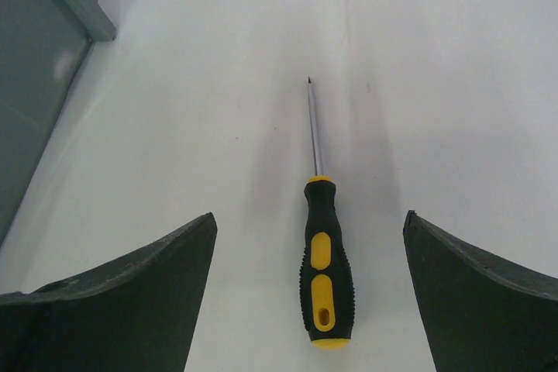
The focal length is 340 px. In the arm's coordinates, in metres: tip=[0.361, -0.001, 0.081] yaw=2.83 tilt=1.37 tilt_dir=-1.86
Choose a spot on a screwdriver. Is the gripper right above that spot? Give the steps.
Screwdriver: pixel (327, 282)
Going straight down, the gripper lands at: (318, 251)
Offset right in the image ~ 0.005 m
Offset up in the image ~ -0.018 m
Image right, in the arm's axes = (cos(yaw), sin(yaw)) = (cos(2.83), sin(2.83)) = (-0.952, 0.307)
Image up, in the arm's axes = (-sin(yaw), cos(yaw)) = (-0.307, -0.952)
Move = offset right * image right + offset up * image up = 0.005 * (-0.952, 0.307) + (-0.018) * (-0.307, -0.952) = (0.001, 0.019) m
Target = tip + move = (0.361, -0.001) + (0.001, 0.019) = (0.362, 0.018) m
Length of the move = sqrt(0.001**2 + 0.019**2) = 0.019 m
Lined up (within 0.02 m)? 0.019 < 0.02, so yes
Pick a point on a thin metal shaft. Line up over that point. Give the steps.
Thin metal shaft: pixel (311, 93)
Going straight down, the gripper lands at: (318, 251)
Offset right in the image ~ -0.006 m
Offset up in the image ~ 0.137 m
Image right, in the arm's axes = (cos(yaw), sin(yaw)) = (cos(2.83), sin(2.83)) = (-0.952, 0.307)
Image up, in the arm's axes = (-sin(yaw), cos(yaw)) = (-0.307, -0.952)
Move = offset right * image right + offset up * image up = -0.006 * (-0.952, 0.307) + 0.137 * (-0.307, -0.952) = (-0.036, -0.132) m
Target = tip + move = (0.361, -0.001) + (-0.036, -0.132) = (0.325, -0.133) m
Length of the move = sqrt((-0.036)**2 + (-0.132)**2) = 0.137 m
Lined up to begin with (within 0.02 m)? 0.137 >= 0.02, so no
